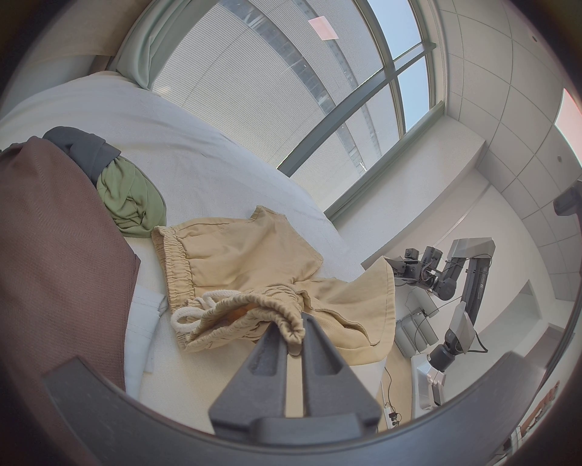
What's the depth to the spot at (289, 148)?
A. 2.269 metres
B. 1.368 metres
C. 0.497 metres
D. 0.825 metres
B.
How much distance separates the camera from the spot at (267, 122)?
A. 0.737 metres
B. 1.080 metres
B.
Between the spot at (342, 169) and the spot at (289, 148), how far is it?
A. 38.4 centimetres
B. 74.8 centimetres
B.
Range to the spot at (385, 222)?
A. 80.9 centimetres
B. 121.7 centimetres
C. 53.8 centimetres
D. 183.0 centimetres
D.
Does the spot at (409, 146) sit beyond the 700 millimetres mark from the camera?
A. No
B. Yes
B.
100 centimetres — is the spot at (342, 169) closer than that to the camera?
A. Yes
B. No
B.
